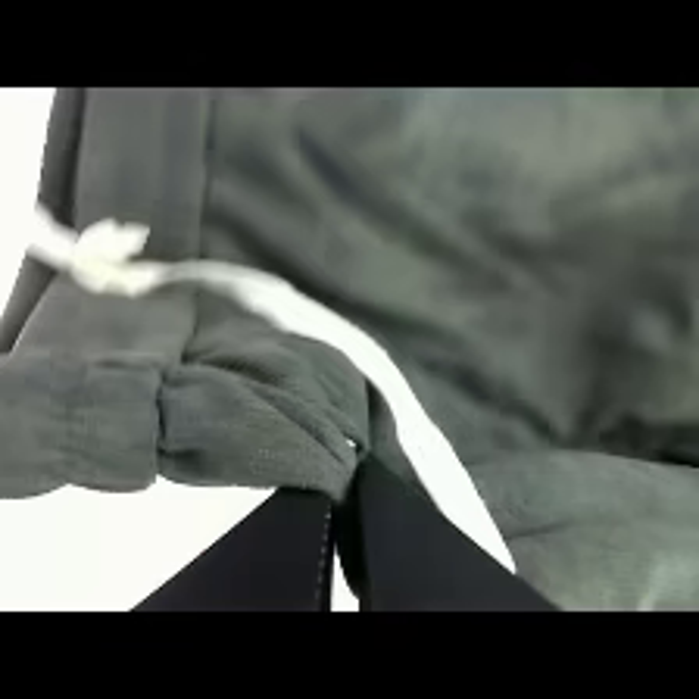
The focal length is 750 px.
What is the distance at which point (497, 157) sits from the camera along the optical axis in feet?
1.24

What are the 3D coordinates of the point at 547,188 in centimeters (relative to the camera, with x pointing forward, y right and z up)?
(38.2, 11.3, 8.8)

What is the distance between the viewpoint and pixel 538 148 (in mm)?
382

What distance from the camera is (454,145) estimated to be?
0.37 metres

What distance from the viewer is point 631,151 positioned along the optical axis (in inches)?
15.44

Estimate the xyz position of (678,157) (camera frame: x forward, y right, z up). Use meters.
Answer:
(0.398, 0.187, 0.108)

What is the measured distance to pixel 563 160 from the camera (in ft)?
1.26

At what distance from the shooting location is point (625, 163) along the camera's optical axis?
0.39 m

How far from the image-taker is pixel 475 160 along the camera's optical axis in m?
0.38

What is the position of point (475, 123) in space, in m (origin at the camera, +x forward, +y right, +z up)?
(0.374, 0.075, 0.119)

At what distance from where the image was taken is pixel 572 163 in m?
0.39

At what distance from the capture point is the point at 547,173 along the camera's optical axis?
1.254 feet

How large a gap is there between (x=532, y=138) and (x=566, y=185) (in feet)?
0.10
